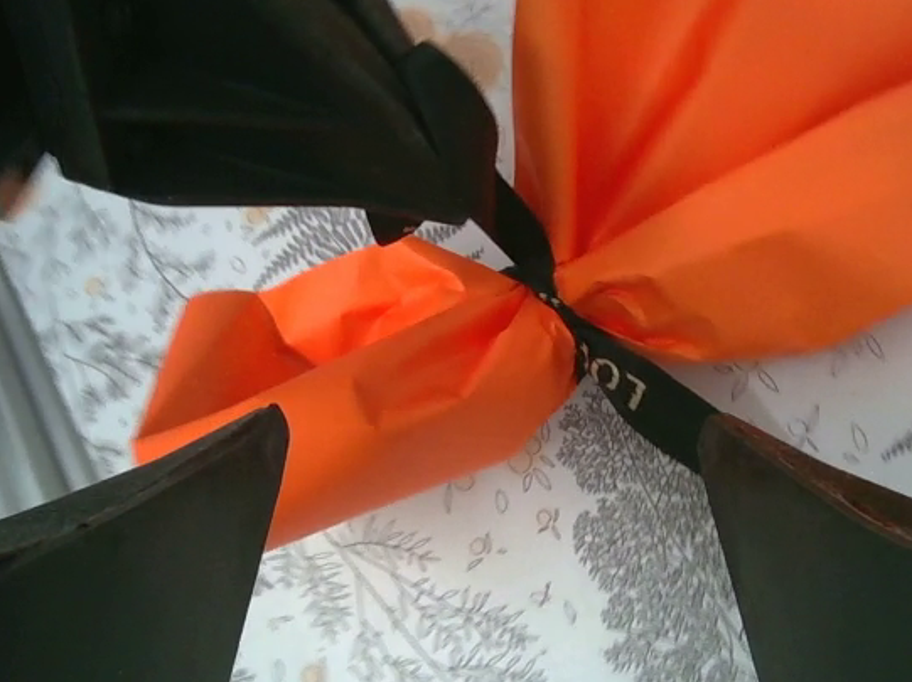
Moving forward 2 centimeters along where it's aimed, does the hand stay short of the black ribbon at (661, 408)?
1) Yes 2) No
1)
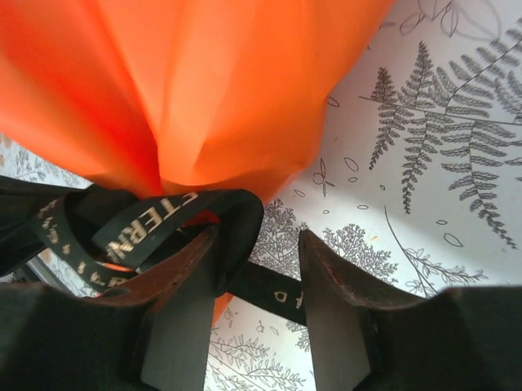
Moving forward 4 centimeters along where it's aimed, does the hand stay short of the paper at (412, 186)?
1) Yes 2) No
2)
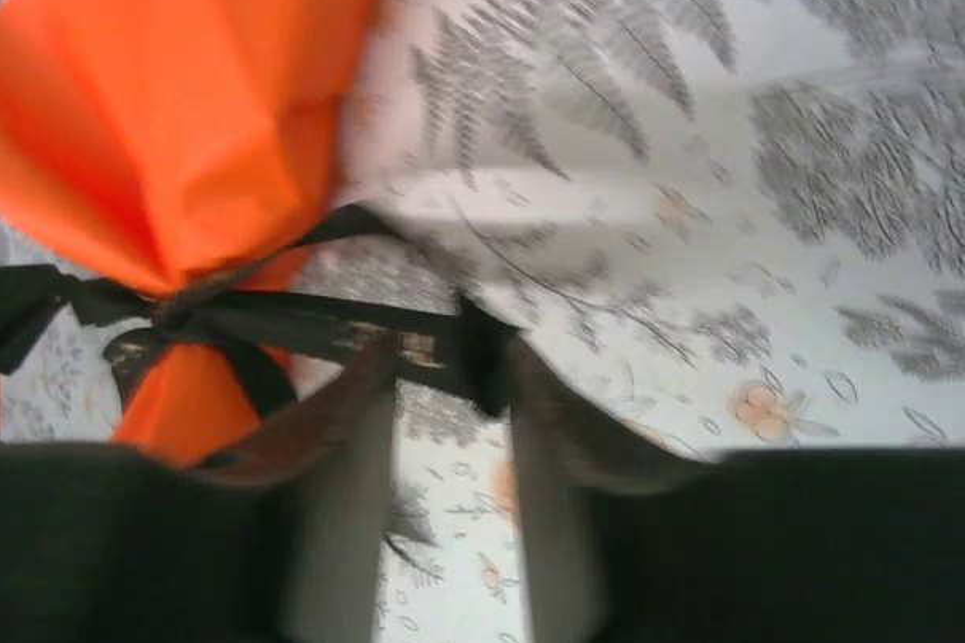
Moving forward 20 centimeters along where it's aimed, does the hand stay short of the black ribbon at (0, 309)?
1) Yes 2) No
2)
